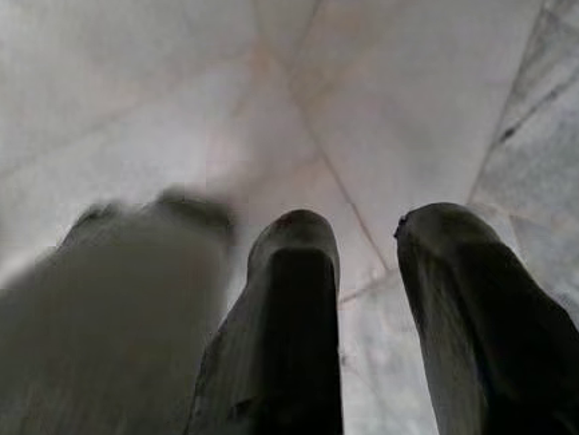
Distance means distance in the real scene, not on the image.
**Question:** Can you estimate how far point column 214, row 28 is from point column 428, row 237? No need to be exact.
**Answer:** roughly 58 cm

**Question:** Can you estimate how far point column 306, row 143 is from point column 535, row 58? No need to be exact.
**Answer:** roughly 30 cm

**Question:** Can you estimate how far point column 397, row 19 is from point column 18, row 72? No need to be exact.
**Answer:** roughly 44 cm

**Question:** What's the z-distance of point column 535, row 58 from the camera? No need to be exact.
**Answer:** It's about 65 cm away.

